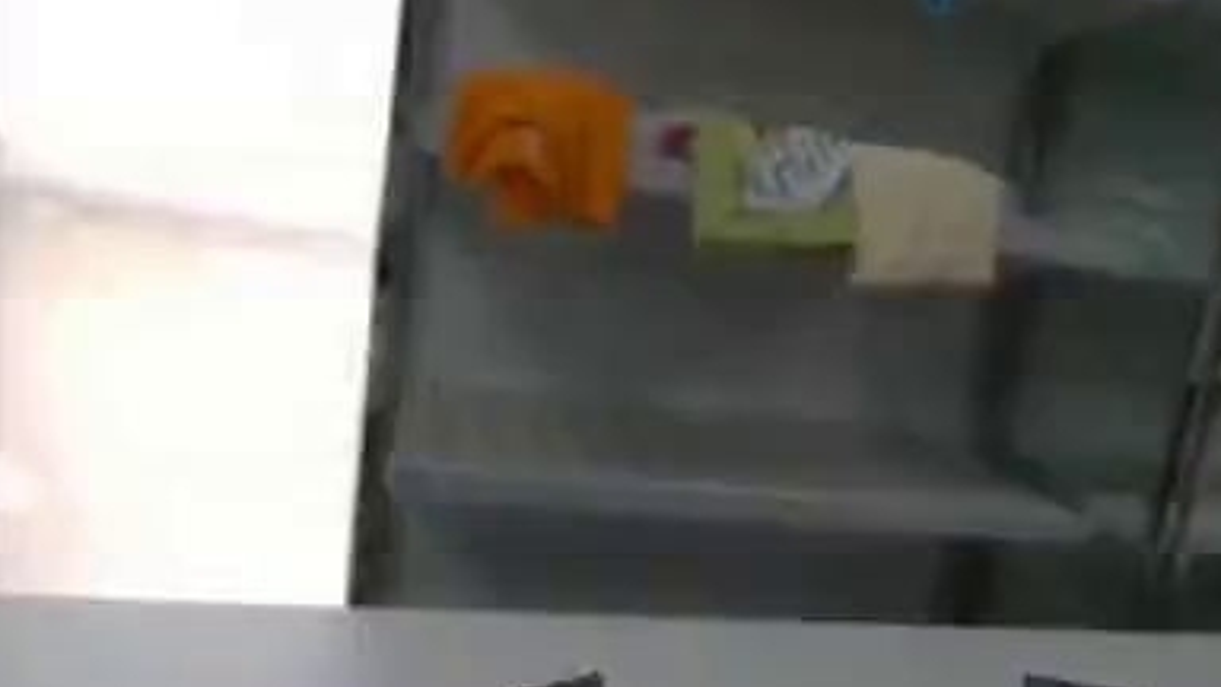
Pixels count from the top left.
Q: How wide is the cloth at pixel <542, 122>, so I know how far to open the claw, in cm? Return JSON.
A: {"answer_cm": 18.3}
